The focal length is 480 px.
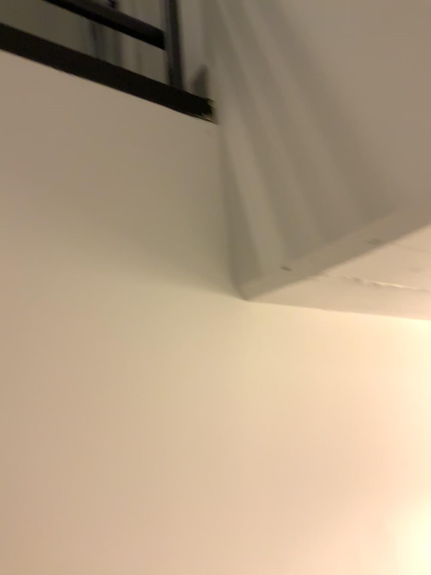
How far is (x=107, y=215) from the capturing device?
707 millimetres

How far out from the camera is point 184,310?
73 centimetres

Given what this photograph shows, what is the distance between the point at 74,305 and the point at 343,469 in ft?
1.75

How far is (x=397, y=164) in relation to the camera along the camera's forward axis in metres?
0.57

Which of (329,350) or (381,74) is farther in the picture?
(329,350)

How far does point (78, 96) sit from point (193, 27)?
0.39m

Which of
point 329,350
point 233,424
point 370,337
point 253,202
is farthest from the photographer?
point 370,337

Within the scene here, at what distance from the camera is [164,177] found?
79 cm

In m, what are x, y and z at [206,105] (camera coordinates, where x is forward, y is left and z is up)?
(0.90, 0.01, 0.33)

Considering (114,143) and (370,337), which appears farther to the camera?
(370,337)

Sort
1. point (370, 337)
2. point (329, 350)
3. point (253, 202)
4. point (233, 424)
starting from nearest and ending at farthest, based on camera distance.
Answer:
point (233, 424)
point (253, 202)
point (329, 350)
point (370, 337)

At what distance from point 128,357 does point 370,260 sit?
1.16 feet

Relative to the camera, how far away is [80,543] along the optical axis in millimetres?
557

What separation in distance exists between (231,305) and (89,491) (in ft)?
1.15

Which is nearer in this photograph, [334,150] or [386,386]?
[334,150]

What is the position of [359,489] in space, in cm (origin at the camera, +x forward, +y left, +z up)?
(84, -25, -36)

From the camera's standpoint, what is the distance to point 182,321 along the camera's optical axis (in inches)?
28.6

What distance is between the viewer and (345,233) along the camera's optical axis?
2.03 ft

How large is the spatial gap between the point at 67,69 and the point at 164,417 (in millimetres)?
595

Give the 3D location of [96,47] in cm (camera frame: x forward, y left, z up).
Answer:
(110, 27, 54)

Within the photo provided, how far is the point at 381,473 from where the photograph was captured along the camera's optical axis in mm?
881

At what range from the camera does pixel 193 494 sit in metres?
0.65

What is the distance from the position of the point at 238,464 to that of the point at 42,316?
0.35 m
